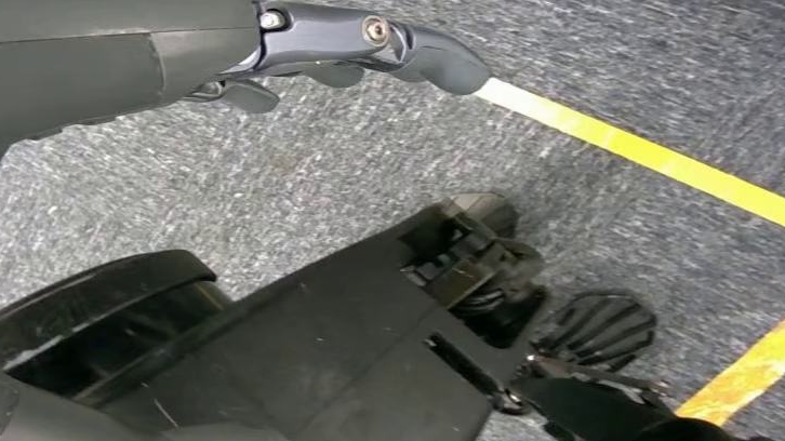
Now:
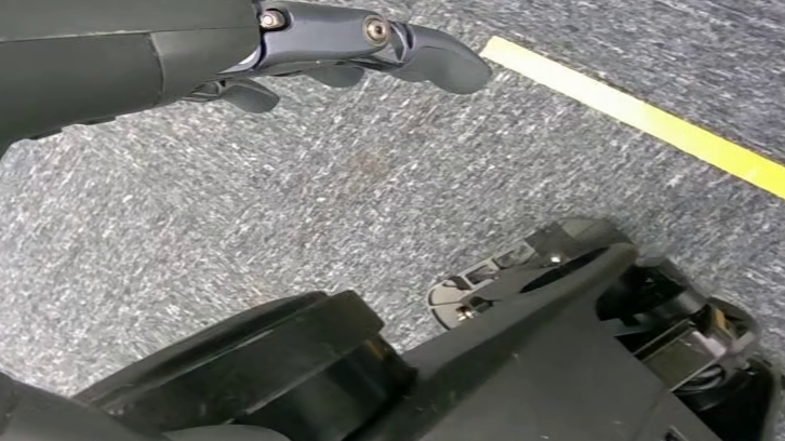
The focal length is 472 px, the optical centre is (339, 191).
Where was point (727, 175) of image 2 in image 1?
[586, 144]
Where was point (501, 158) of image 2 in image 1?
[394, 143]
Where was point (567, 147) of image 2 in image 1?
[450, 129]
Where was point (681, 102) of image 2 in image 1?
[541, 82]
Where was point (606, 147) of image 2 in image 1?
[483, 127]
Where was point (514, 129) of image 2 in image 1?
[402, 116]
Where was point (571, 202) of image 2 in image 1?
[461, 179]
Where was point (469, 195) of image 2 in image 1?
[372, 179]
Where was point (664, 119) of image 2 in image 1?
[529, 98]
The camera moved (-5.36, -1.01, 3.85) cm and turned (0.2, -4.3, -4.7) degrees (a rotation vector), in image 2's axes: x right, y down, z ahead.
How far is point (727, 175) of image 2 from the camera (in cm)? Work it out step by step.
In image 1: (586, 144)
Lens distortion: small
Without the rotation = (586, 144) rotated by (-0.2, 4.3, 4.7) degrees = (636, 166)
Parallax in x = 636 - 727 = -91 px
Pixels from centre = 636 - 339 = 297 px
Depth = (focal length * move right - pixels from centre * move ahead) / parallax = (472 * (-5.36) - 297 * 3.85) / (-91) = (-2529.92 - 1143.45) / (-91) = -3673.37 / (-91) = 40.4 cm
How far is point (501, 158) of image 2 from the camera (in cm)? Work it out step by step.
In image 1: (394, 143)
Lens distortion: small
Without the rotation = (394, 143) rotated by (-0.2, 4.3, 4.7) degrees = (434, 150)
Parallax in x = 434 - 501 = -67 px
Pixels from centre = 434 - 339 = 95 px
Depth = (focal length * move right - pixels from centre * move ahead) / parallax = (472 * (-5.36) - 95 * 3.85) / (-67) = (-2529.92 - 365.75) / (-67) = -2895.67 / (-67) = 43.2 cm
